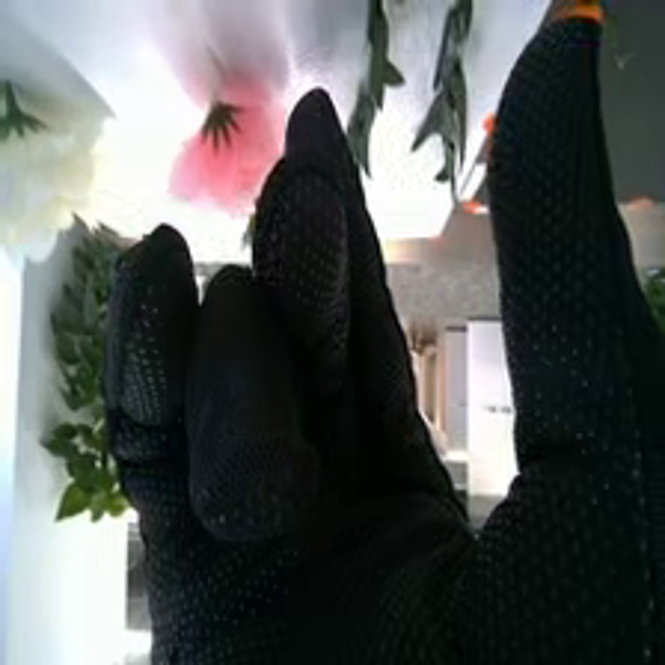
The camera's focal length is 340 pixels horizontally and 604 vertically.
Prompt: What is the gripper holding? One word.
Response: Nothing

Prompt: How far into the scene is the point at <259, 152>, counting from the camera (feet)?
Response: ~0.5 ft.

Prompt: Kindly provide the distance between the pink flower at <224, 149> and the point at <66, 431>. In feet, please.
Response: ~10.1 ft.

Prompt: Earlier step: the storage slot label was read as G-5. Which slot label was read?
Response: Slot G-5

Prompt: i need the depth for the pink flower at <224, 149>
In feet, please.
Response: ~0.5 ft.

Prompt: Please identify which of the point at <624, 63> and the point at <46, 458> is nearest the camera.
Response: The point at <624, 63>.

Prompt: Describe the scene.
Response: A black, dotted, glove-like hand fills much of the view, with some fingers curled. Behind it are a pink flower, a whitish flower and green leaves against a bright background. Small patches of orange show near the upper right.

